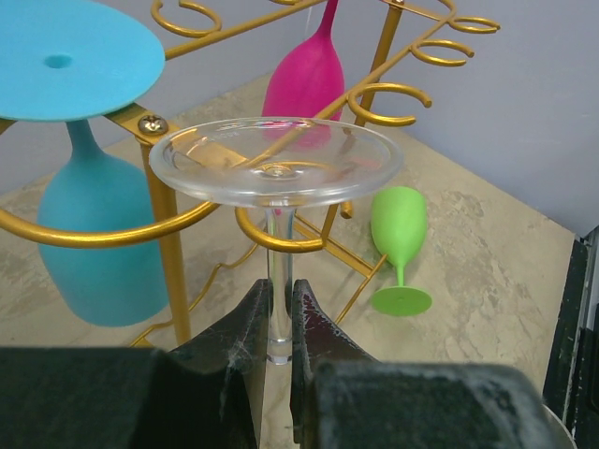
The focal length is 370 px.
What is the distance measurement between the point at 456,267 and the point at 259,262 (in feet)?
1.003

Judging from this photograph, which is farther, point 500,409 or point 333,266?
point 333,266

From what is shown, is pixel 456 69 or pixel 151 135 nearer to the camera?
pixel 151 135

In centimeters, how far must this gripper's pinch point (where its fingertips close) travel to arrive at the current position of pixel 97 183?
10.4

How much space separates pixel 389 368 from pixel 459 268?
58.1 centimetres

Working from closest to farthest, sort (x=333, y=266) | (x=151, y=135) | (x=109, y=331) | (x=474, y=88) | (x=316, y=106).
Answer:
(x=151, y=135) < (x=316, y=106) < (x=109, y=331) < (x=333, y=266) < (x=474, y=88)

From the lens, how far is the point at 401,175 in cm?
68.1

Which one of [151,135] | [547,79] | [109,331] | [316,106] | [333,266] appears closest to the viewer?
[151,135]

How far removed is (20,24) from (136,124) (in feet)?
0.198

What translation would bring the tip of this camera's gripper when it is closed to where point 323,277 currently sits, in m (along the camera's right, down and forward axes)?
(0.034, 0.043, 0.351)

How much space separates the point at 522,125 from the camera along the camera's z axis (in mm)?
673

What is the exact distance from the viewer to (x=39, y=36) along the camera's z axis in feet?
0.430

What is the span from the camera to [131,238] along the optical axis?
0.096 meters

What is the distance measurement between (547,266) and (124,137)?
0.732 m

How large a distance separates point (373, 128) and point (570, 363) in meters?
0.526

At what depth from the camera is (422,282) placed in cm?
53.0

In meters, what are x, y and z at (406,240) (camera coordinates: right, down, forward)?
(0.139, 0.018, 0.493)

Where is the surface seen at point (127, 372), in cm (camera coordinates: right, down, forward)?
(-1.6, 1.3, 3.2)

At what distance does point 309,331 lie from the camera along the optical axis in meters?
0.091

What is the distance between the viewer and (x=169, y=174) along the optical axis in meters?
0.092

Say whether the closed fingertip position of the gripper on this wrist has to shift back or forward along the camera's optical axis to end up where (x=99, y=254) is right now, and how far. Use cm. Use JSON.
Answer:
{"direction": "forward", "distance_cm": 3.7}

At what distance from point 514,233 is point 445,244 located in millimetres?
157

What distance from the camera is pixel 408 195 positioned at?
0.521 meters

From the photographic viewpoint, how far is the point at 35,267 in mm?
421

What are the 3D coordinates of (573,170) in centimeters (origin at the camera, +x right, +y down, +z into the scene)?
(49.7, -10.5, 66.4)

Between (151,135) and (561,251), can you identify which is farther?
(561,251)

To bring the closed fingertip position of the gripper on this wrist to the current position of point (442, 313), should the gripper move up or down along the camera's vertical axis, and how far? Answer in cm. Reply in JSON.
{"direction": "down", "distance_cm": 9.5}
